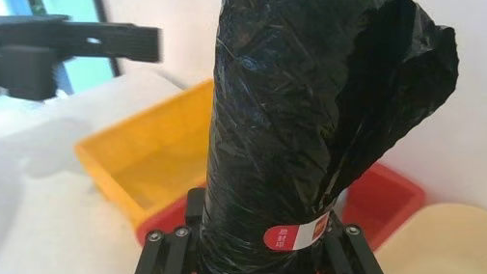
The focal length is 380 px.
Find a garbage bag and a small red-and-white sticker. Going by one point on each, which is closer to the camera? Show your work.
Garbage bag: pixel (332, 63), depth ≈ 7.6 cm
Small red-and-white sticker: pixel (280, 236), depth ≈ 10.6 cm
Compare the depths: 7.6 < 10.6
Answer: garbage bag
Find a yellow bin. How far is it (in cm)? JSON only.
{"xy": [143, 161], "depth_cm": 54.5}
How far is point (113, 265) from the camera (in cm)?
40.9
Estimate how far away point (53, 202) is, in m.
0.490
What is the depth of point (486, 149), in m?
0.344
